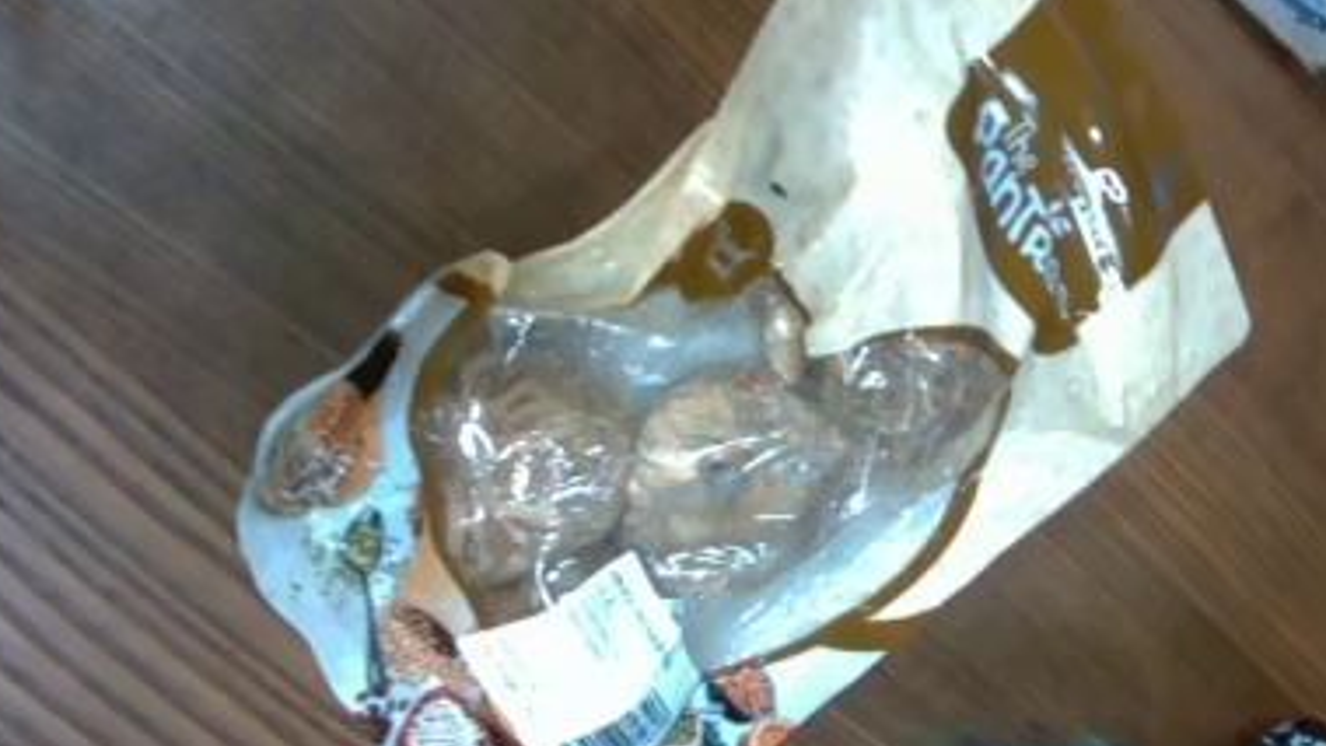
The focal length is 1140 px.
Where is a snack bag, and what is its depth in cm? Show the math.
Location: (690, 439)
Edge pixels: (347, 709), (1120, 46)
Size in pixels = √((1120 - 347)² + (709 - 46)²) = 1018 px
Real size ≈ 20.9 cm
Depth = focal length × real size / size in pixels = 1140 × 20.9 / 1018 = 23.4 cm
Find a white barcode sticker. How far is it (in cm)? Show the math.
Location: (589, 677)
Edge pixels: (512, 725), (680, 637)
Size in pixels = √((680 - 512)² + (725 - 637)²) = 190 px
Real size ≈ 3.7 cm
Depth = focal length × real size / size in pixels = 1140 × 3.7 / 190 = 22.2 cm
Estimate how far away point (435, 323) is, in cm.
20.5
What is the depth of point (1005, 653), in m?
0.284
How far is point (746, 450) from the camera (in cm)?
22.1
